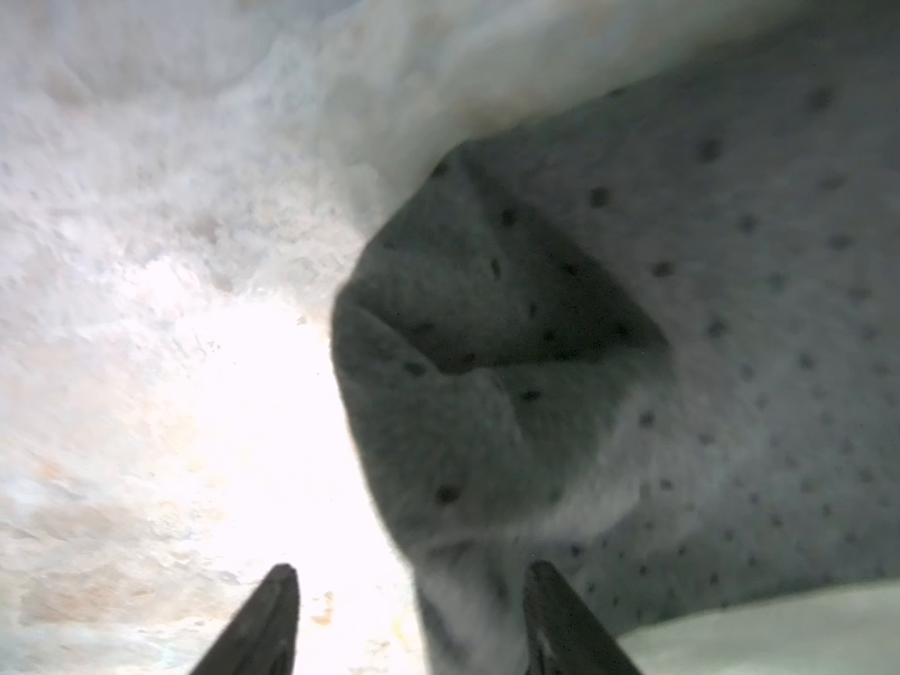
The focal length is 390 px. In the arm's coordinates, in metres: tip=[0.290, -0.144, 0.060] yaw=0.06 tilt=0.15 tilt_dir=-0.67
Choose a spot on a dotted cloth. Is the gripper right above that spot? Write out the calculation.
Dotted cloth: at (771, 192)
Where the gripper would land: (394, 427)
Error right in the image ≈ 0.102 m
Error up in the image ≈ 0.070 m
Image right, in the arm's axes = (cos(yaw), sin(yaw)) = (cos(0.06), sin(0.06)) = (0.998, 0.060)
Image up, in the arm's axes = (-sin(yaw), cos(yaw)) = (-0.060, 0.998)
Move = error right × image right + error up × image up = 0.102 × (0.998, 0.060) + 0.070 × (-0.060, 0.998) = (0.098, 0.076) m
Target = tip + move = (0.290, -0.144) + (0.098, 0.076) = (0.388, -0.068) m
Length of the move = √(0.098² + 0.076²) = 0.124 m
Lined up (within 0.02 m)? 0.124 ≥ 0.02, so no
